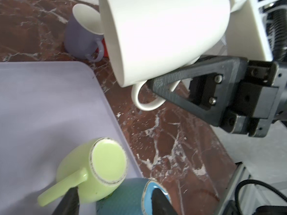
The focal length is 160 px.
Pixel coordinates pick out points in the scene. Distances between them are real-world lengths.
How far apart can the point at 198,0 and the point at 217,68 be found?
6.2 cm

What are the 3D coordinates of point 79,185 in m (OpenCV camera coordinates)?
(-0.079, 0.089, 0.191)

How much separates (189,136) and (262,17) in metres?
0.418

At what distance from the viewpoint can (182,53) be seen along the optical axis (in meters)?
0.145

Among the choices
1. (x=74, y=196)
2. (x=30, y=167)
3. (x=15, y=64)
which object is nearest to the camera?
(x=74, y=196)

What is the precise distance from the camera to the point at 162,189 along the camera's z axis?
0.778ft

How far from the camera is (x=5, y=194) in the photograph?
0.636 ft

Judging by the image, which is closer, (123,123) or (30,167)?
(30,167)

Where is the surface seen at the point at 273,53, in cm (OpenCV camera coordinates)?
(12.2, -4.8, 18.0)

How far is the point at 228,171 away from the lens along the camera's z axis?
61.0 centimetres

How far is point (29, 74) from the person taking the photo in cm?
28.6

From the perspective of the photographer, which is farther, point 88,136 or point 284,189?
point 284,189

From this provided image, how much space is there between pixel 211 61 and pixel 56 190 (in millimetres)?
219

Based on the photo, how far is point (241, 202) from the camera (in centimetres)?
53.5

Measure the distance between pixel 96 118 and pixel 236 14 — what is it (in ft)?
0.913

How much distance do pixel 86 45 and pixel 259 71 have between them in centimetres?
32.4

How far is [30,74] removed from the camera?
288mm

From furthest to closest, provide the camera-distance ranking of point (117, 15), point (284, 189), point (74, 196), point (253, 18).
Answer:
1. point (284, 189)
2. point (253, 18)
3. point (117, 15)
4. point (74, 196)

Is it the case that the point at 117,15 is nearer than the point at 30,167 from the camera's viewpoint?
Yes

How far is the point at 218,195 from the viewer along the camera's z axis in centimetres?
50.7

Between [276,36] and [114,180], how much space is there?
218 mm

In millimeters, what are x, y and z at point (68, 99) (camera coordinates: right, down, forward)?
(-157, -16, 320)

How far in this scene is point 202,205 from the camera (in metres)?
0.445
